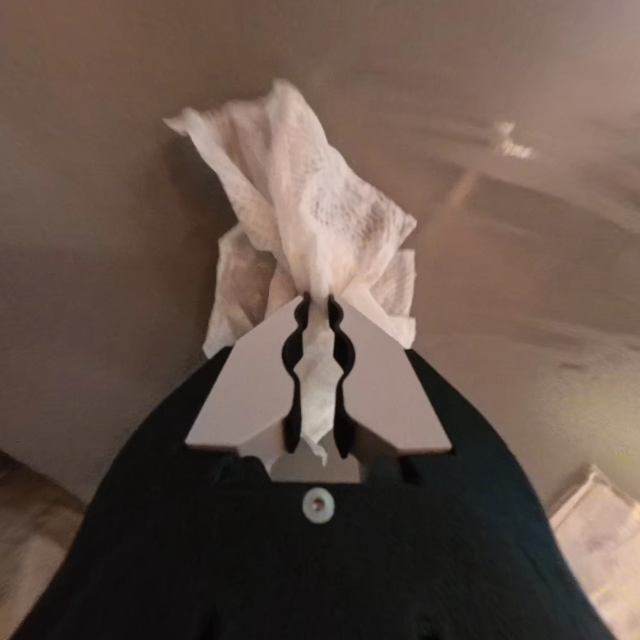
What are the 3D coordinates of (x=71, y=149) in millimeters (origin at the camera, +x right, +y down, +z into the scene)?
(-136, -93, 147)

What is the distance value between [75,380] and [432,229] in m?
0.228

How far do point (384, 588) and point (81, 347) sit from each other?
190 mm

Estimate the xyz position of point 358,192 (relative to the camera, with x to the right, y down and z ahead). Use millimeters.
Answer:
(22, -71, 149)

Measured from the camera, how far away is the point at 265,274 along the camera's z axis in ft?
0.512

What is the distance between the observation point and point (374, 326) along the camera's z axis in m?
0.106

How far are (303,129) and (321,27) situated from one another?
0.214 feet

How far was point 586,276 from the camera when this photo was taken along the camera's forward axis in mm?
164

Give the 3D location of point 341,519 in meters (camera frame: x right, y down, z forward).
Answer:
(0.004, 0.036, 0.048)

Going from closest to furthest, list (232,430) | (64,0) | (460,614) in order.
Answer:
(460,614)
(232,430)
(64,0)

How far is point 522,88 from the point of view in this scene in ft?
0.503

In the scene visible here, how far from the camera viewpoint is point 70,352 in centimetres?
15.6

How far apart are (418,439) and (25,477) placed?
0.230 m

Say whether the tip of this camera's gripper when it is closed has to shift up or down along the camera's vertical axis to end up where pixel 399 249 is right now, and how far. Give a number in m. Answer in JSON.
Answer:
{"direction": "up", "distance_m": 0.027}

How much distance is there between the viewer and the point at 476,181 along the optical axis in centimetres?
15.7

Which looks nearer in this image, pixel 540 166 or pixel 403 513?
pixel 403 513

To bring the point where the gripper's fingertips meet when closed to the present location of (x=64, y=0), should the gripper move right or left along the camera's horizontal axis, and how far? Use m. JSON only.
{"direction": "left", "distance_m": 0.134}

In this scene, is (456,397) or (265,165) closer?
(456,397)

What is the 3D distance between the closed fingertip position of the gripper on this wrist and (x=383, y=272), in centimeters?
4.0

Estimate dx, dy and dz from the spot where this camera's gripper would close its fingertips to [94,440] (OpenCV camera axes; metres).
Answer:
(-0.135, 0.087, 0.008)

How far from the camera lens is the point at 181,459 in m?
0.061

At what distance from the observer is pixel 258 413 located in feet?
0.234

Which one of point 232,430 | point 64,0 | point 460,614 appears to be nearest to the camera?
point 460,614

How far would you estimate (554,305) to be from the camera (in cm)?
16.5

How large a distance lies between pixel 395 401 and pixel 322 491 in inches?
1.27

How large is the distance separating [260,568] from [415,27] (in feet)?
0.773

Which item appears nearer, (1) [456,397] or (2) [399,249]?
(1) [456,397]
